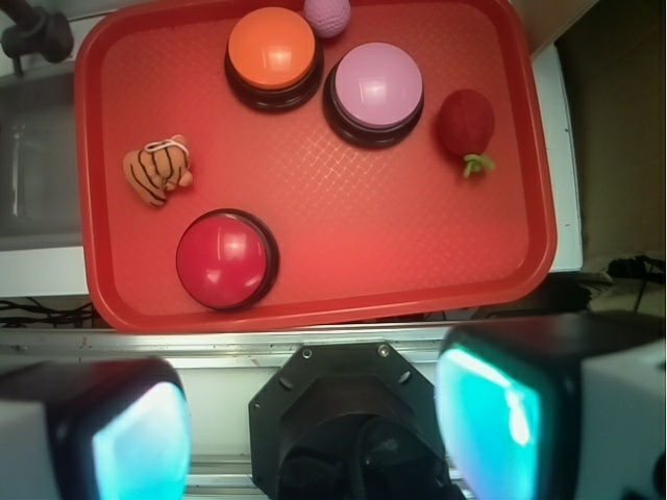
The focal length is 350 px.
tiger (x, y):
(156,172)
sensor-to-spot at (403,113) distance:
27.5cm
